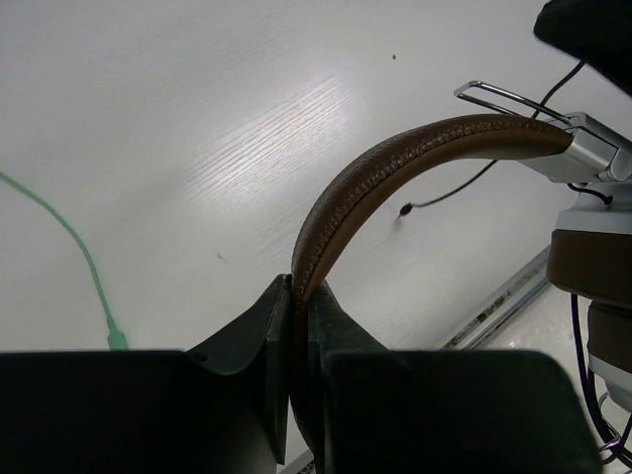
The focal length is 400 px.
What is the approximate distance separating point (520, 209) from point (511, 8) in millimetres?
237

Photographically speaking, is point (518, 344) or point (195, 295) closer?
point (195, 295)

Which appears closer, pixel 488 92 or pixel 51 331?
pixel 51 331

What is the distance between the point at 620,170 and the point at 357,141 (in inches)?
11.26

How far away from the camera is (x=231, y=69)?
1.281 ft

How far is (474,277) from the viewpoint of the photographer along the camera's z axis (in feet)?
1.315

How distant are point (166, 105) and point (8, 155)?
5.60 inches

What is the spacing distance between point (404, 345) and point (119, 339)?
0.258 m

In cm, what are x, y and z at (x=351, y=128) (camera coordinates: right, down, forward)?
(3.6, -11.0, 40.2)

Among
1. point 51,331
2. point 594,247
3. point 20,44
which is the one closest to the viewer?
point 594,247

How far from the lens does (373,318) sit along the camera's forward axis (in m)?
0.378

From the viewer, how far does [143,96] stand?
1.222ft

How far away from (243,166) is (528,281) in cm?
31.4

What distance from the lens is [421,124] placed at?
1.363 feet

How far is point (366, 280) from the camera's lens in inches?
15.05

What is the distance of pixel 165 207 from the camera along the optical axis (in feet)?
1.186

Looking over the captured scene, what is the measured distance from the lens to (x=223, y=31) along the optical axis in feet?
1.295

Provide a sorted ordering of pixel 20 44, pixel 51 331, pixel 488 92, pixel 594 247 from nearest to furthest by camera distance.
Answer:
pixel 594 247 < pixel 51 331 < pixel 20 44 < pixel 488 92

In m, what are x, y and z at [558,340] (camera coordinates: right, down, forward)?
(0.252, 0.107, 0.405)

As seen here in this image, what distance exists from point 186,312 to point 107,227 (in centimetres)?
10.3

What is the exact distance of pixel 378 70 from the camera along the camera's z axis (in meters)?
0.416

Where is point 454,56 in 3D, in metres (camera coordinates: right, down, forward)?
(0.153, -0.199, 0.433)

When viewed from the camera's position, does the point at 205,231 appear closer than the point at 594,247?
No
